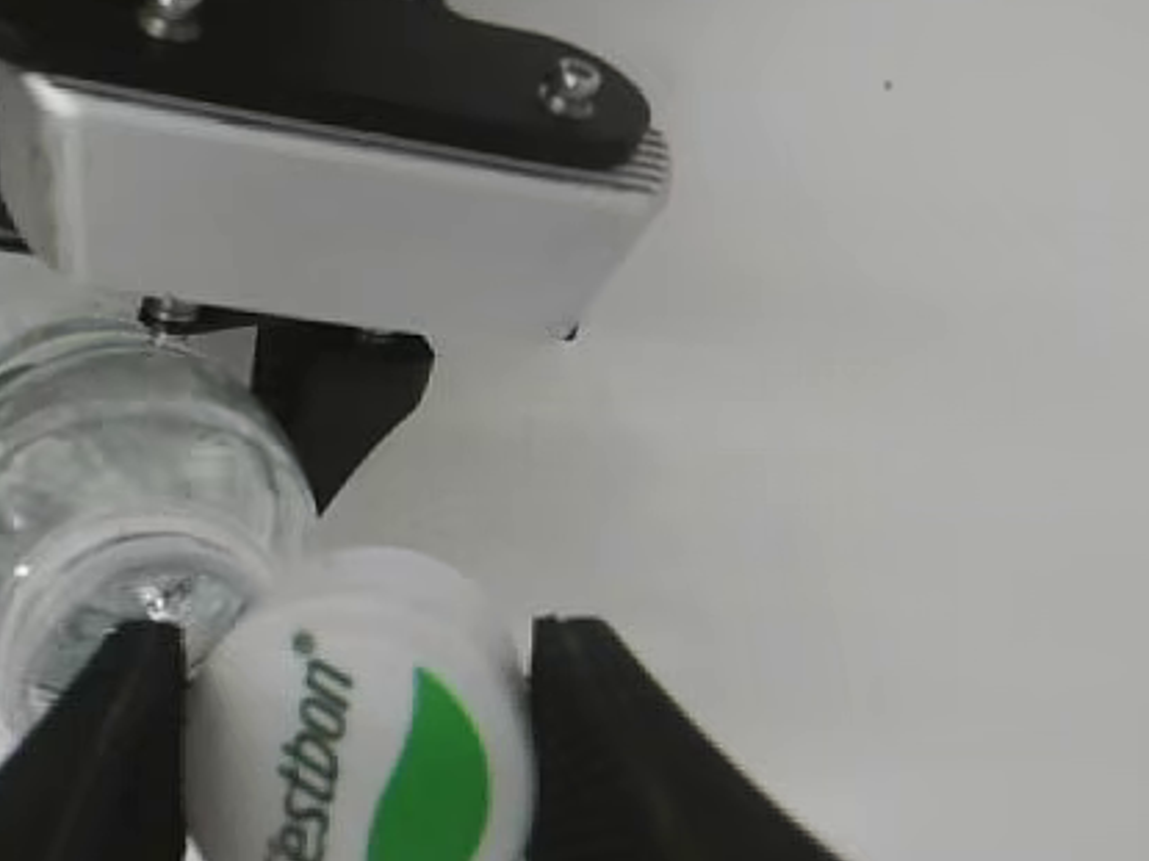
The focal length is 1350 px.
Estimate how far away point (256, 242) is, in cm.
14.1
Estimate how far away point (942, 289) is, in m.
0.327
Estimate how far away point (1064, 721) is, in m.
0.345
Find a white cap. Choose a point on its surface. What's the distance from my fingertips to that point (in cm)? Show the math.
Where the fingertips would meet: at (362, 724), depth ~ 12.1 cm
White cap: at (364, 787), depth ~ 10.7 cm
Ahead = object depth - fingertip depth = 10.7 - 12.1 = -1.4 cm
Right of the fingertips ~ 0.0 cm
Down from the fingertips ~ 0.2 cm
Distance = sqrt(ahead**2 + right**2 + down**2) = sqrt((-1.4)**2 + 0.0**2 + 0.2**2) = 1.4 cm
